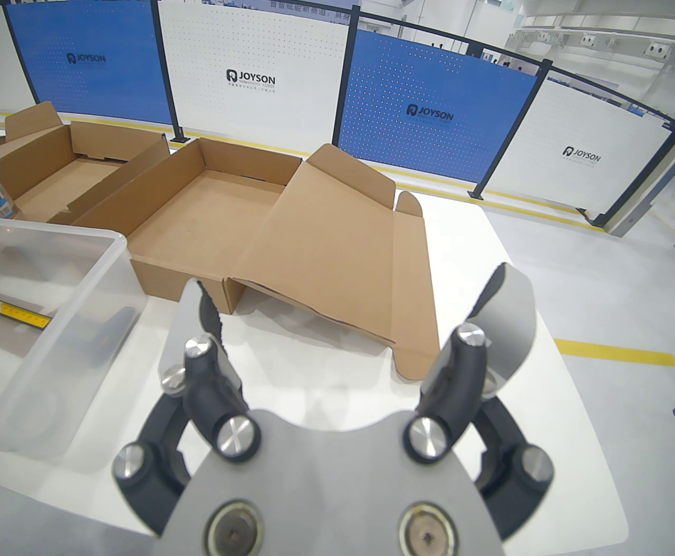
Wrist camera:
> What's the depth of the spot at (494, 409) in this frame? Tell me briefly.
Depth: 0.08 m.
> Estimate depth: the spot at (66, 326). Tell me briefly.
0.18 m from the camera.
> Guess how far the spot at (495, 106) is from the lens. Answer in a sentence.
I'd say 1.95 m.
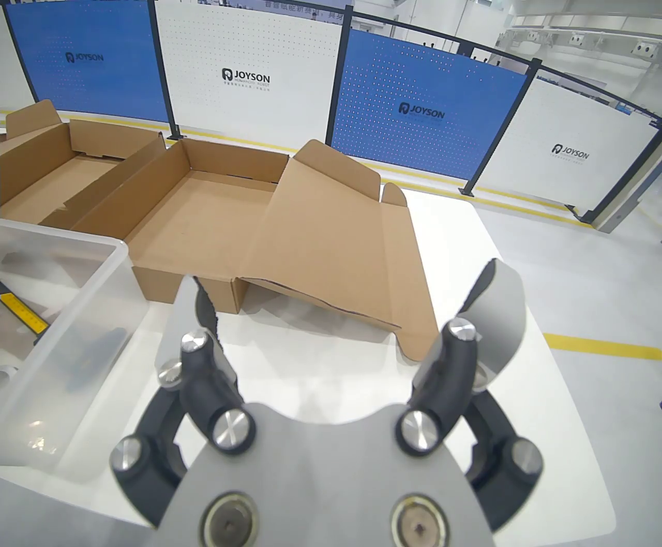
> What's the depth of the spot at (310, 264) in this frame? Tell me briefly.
Depth: 0.32 m.
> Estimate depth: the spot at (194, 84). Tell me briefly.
2.07 m from the camera.
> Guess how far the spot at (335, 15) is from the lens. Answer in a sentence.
I'd say 1.75 m.
